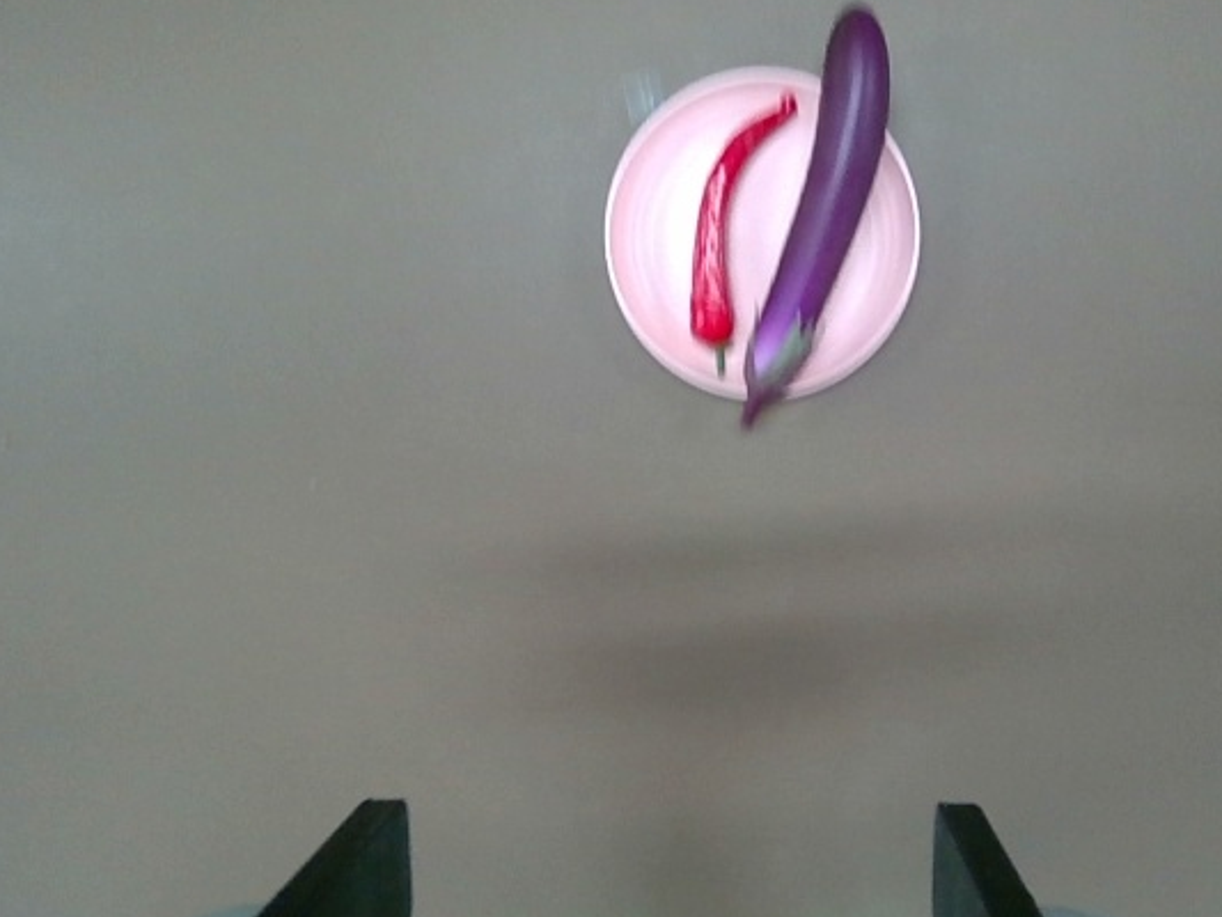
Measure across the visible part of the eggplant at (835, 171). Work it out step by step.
Physical size ~ 22.5 cm
Opposite edges: (774, 402), (875, 21)
Size in the image = sqrt((875 - 774)**2 + (402 - 21)**2) = 394 px
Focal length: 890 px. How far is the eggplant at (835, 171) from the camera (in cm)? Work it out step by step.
Distance = focal length * physical size / size in the image = 890 * 22.5 / 394 = 50.8 cm
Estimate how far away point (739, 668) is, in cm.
63.8
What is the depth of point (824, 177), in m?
0.501
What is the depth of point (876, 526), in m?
0.614
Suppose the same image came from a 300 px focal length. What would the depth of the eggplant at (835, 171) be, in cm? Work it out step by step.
Distance = focal length * physical size / size in the image = 300 * 22.5 / 394 = 17.1 cm
